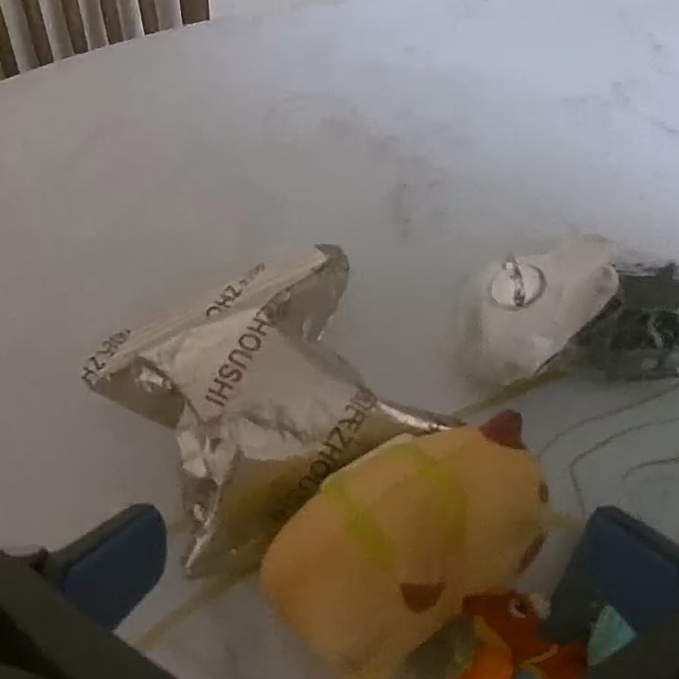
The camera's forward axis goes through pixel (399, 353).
Report x, y, z in meters for the yellow plush toy, relative to the camera, with axes x right, y down, z forward. -> (0.012, 0.037, 0.153)
Give the silver foil packet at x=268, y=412's coordinates in the camera frame, in meters, with axes x right, y down, z forward. -> (-0.029, 0.015, 0.180)
